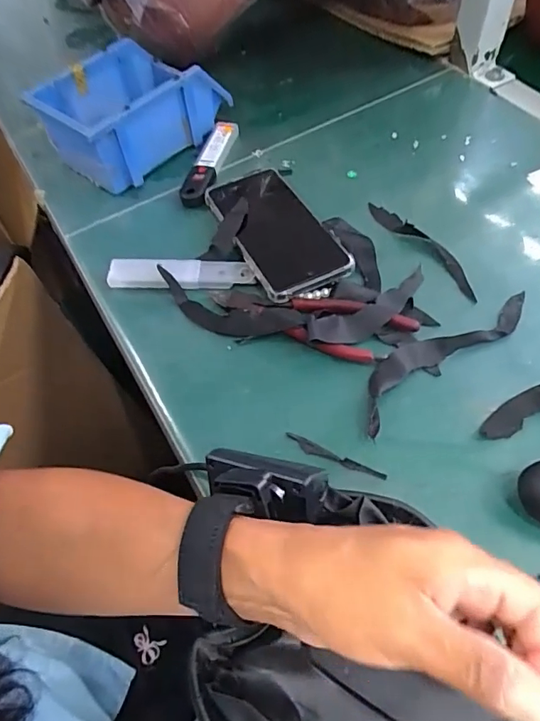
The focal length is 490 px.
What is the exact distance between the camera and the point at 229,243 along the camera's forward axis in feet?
1.46

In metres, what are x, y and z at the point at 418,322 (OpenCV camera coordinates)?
(0.119, -0.031, 0.392)

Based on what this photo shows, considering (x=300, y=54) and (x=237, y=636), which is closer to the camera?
(x=237, y=636)

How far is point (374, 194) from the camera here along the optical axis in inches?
21.20

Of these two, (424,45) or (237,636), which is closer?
(237,636)

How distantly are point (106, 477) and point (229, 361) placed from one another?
0.14 metres

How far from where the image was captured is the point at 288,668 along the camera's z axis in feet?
0.80

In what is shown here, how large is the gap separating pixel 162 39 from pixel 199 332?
0.39 m

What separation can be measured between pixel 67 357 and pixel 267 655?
18.36 inches

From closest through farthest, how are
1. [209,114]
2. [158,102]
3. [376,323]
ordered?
[376,323] → [158,102] → [209,114]

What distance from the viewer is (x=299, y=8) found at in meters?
0.70

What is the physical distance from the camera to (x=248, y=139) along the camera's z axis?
540mm

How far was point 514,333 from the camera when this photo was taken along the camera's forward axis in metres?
0.38

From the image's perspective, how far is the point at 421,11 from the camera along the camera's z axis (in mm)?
585

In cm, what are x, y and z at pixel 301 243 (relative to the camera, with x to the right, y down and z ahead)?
(5.6, -20.8, 86.6)

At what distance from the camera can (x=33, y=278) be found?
21.54 inches

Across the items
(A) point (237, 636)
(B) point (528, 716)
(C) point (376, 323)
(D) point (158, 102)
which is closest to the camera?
(B) point (528, 716)

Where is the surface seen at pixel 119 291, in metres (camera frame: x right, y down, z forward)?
(-0.134, -0.061, 0.436)

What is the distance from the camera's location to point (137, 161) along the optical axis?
498 millimetres

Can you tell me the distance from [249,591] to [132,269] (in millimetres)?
301

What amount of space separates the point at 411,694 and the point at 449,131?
517 millimetres

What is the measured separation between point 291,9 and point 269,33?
0.06 meters

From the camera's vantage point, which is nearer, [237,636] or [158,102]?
[237,636]
